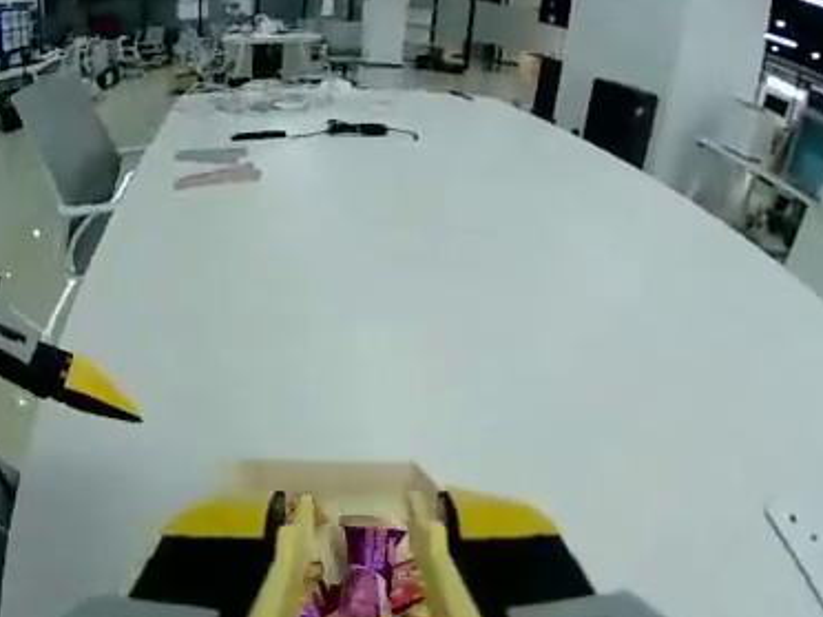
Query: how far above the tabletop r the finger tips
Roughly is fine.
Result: 16 centimetres
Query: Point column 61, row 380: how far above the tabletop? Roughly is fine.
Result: 11 centimetres
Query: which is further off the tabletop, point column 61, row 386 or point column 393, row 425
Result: point column 61, row 386
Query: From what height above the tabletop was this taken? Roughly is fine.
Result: 28 centimetres
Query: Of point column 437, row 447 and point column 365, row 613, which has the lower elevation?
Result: point column 437, row 447
